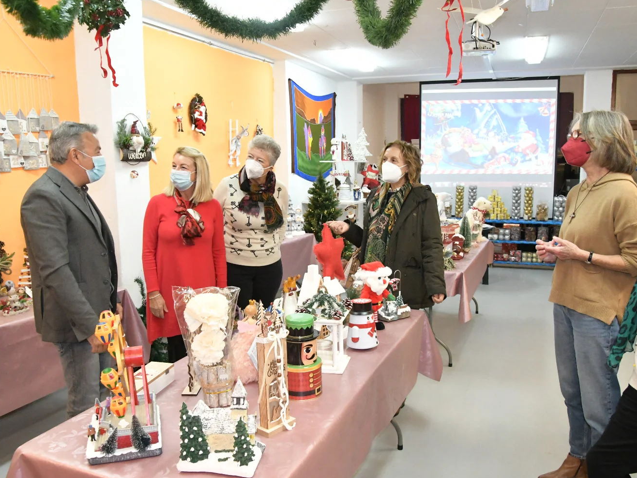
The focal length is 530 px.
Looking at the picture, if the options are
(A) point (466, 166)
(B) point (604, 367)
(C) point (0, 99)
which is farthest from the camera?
(A) point (466, 166)

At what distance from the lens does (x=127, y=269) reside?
396 cm

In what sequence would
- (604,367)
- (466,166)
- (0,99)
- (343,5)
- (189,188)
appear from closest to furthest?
(604,367)
(189,188)
(0,99)
(343,5)
(466,166)

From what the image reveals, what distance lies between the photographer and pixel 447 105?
801 centimetres

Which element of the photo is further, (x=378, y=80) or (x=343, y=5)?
(x=378, y=80)

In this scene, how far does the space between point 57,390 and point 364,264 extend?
1933 mm

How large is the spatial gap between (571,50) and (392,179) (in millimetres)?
4900

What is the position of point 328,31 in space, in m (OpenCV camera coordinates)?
(0.10, -2.08, 5.28)

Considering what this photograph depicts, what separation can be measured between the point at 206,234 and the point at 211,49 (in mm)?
3634

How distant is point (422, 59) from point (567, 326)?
5.44 m

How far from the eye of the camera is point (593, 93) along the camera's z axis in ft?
25.8

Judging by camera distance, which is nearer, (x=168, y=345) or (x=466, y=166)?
(x=168, y=345)

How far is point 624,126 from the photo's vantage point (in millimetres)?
1976

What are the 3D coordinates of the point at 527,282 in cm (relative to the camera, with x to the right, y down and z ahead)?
(264, 55, 661)

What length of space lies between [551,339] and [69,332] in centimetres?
385

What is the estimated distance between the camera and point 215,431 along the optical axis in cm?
129

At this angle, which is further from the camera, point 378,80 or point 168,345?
point 378,80

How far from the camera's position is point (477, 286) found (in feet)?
15.0

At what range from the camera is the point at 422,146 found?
8.08 metres

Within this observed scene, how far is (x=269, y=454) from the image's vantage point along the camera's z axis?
1.28m

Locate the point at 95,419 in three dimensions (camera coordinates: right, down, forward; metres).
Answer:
(-0.59, 0.48, 1.40)

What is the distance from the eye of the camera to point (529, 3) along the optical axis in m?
4.21

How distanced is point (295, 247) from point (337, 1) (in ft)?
7.51
